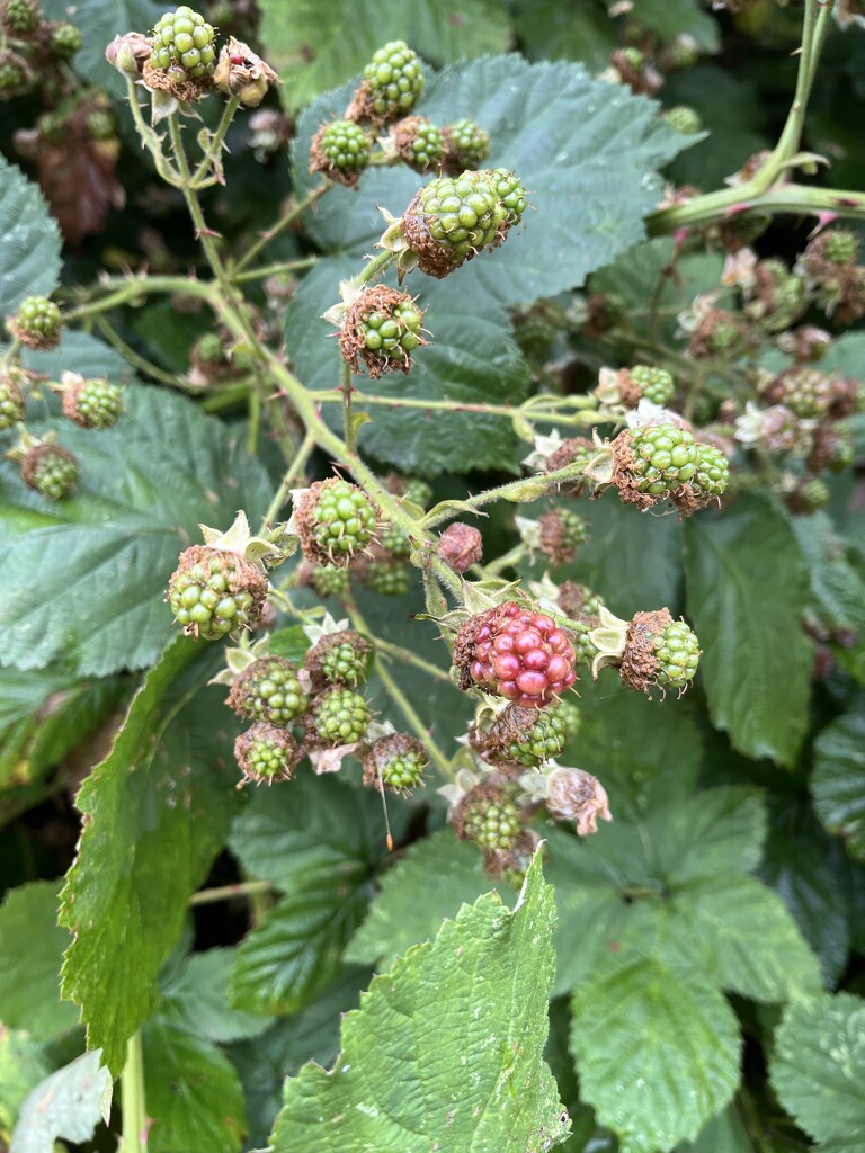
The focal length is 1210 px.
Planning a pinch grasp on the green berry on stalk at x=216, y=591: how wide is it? ~1.3 cm.
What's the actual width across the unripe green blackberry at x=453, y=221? ~1.2 cm.
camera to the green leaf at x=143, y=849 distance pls ~21.1 cm.
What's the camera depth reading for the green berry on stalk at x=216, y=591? ~16.5 cm.
